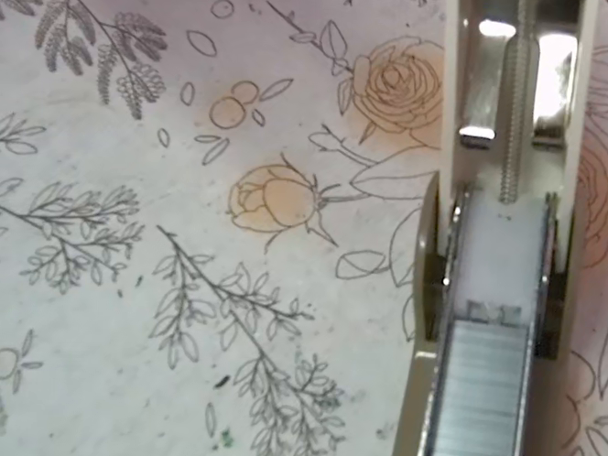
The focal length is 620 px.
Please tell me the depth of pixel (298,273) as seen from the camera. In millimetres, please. 131 millimetres
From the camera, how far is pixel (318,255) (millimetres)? 132 millimetres
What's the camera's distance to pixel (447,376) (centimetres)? 9.4 centimetres
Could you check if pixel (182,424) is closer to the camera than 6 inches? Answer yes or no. Yes
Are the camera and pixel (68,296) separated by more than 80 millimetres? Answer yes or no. Yes
